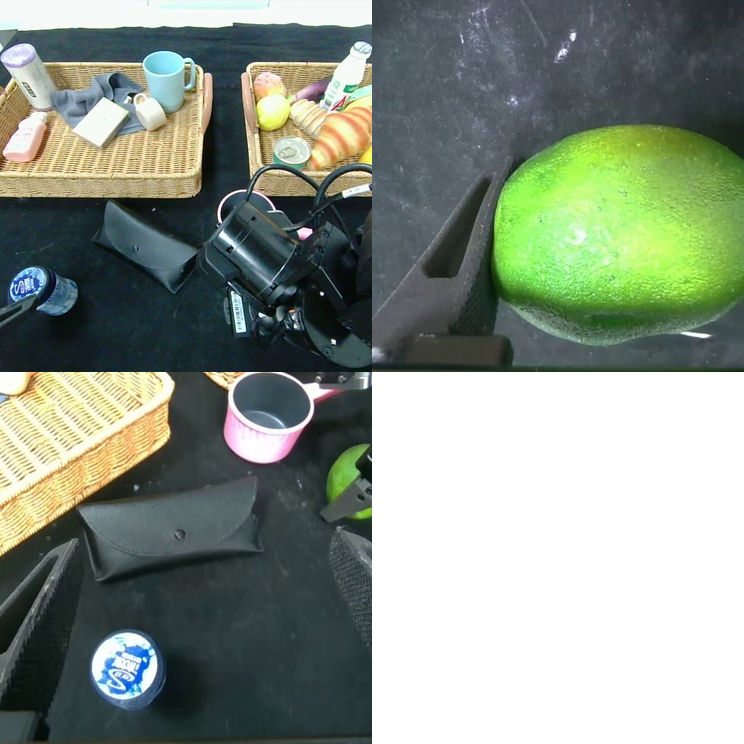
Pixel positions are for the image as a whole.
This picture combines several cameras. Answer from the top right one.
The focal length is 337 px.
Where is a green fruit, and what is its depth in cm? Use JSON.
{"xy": [631, 232], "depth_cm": 7.4}
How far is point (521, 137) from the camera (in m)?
0.116
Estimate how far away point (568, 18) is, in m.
0.096
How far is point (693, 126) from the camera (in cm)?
11.2
